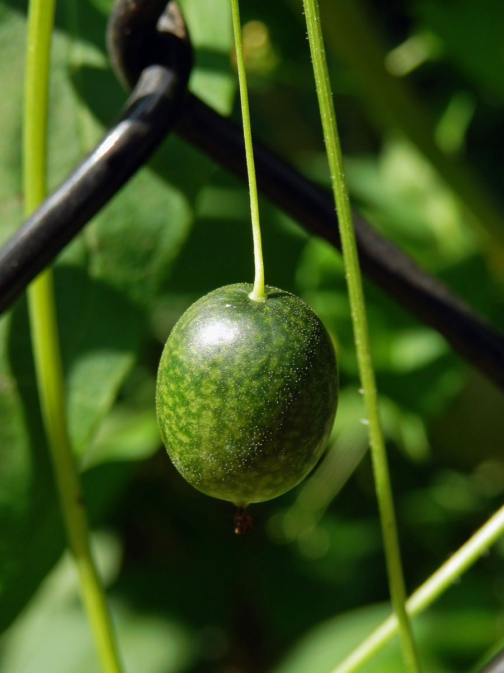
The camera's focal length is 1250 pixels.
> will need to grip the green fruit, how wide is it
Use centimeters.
1.5 centimeters, roughly.
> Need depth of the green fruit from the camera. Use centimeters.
Estimated at 10.2 centimeters.
